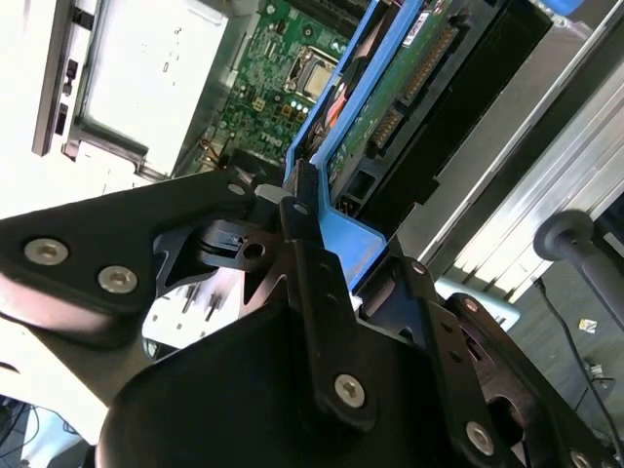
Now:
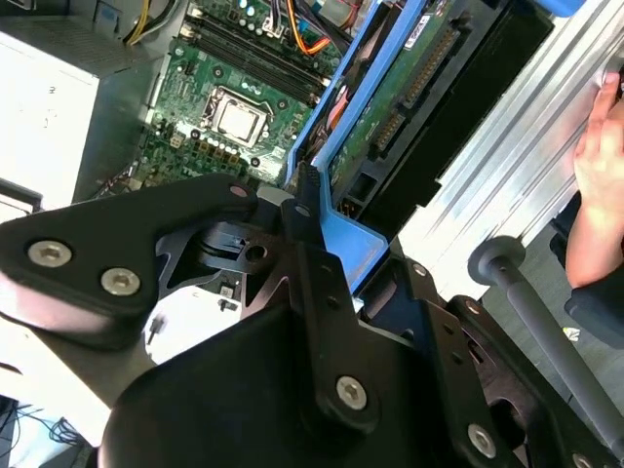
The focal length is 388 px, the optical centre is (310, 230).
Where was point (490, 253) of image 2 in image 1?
[559, 227]
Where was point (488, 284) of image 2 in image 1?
[553, 259]
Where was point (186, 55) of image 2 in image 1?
[278, 12]
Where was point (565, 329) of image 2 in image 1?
[583, 321]
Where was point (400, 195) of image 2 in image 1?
moved
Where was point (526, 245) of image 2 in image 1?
[593, 219]
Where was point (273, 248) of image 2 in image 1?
moved
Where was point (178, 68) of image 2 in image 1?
[270, 26]
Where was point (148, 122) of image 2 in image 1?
[229, 85]
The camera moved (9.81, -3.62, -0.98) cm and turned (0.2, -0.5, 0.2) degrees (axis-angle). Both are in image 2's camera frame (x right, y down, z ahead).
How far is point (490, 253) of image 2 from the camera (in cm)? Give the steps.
Same point in image 1: (559, 227)
Lens distortion: small
Corrected for the turn = (559, 227) rotated by (-0.2, 0.5, -0.2) degrees = (564, 227)
Disparity in x = 564 - 490 = 74 px
Pixels from centre = 564 - 310 = 254 px
Depth = (focal length * move right - pixels from centre * move ahead) / disparity = (388 * 9.81 - 254 * (-0.98)) / 74 = (3806.28 - (-248.92)) / 74 = 4055.2 / 74 = 54.8 cm
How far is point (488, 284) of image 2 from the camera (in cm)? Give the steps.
Same point in image 1: (553, 259)
Lens distortion: small
Corrected for the turn = (553, 259) rotated by (-0.2, 0.5, -0.2) degrees = (558, 260)
Disparity in x = 558 - 488 = 70 px
Pixels from centre = 558 - 310 = 248 px
Depth = (focal length * move right - pixels from centre * move ahead) / disparity = (388 * 9.81 - 248 * (-0.98)) / 70 = (3806.28 - (-243.04)) / 70 = 4049.32 / 70 = 57.8 cm
